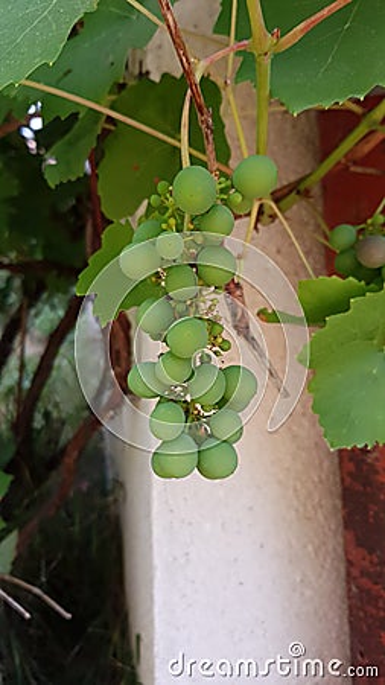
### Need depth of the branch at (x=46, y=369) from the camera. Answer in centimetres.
Estimated at 66.4 centimetres.

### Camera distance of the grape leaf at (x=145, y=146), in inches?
It's 19.3 inches away.

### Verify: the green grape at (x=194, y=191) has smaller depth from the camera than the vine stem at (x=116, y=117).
yep

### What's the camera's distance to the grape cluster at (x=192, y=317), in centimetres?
About 35.3 centimetres.

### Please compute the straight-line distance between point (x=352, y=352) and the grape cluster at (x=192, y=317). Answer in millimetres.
Around 78 millimetres, point to point.

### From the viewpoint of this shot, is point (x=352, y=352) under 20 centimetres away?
nope

